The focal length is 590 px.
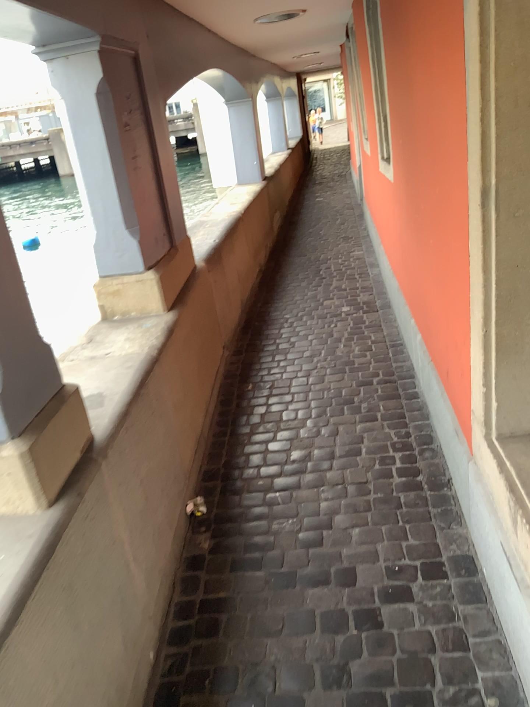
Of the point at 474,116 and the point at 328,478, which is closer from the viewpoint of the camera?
the point at 474,116

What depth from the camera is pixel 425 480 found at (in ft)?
7.70

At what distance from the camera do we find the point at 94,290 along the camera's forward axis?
8.84ft

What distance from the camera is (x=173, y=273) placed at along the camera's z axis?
306 centimetres

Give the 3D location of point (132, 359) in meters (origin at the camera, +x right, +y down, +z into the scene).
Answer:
(-0.48, 0.05, 2.16)

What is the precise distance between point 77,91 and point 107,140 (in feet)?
0.70

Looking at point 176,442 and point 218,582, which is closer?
point 218,582

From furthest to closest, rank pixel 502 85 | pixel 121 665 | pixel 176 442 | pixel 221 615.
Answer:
pixel 176 442 > pixel 221 615 > pixel 121 665 > pixel 502 85

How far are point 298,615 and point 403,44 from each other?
2114mm

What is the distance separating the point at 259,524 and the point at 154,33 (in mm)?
2537

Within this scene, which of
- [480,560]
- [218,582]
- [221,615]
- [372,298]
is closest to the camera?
[480,560]

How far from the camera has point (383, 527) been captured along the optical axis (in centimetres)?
214

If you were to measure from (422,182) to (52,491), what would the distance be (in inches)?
67.7

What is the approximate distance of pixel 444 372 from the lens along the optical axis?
2.22 meters

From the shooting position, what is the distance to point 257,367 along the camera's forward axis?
3592 millimetres

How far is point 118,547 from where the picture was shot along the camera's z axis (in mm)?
1647

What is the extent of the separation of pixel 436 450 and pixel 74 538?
1.63 m

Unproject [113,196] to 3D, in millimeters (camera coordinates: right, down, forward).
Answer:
(-637, -633, 2500)

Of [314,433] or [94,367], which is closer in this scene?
[94,367]

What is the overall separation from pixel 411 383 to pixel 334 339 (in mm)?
819

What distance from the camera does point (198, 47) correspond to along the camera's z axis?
405 cm

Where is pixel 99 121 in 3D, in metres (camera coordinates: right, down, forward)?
(-0.66, -0.91, 2.39)

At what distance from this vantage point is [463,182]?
1.65 metres
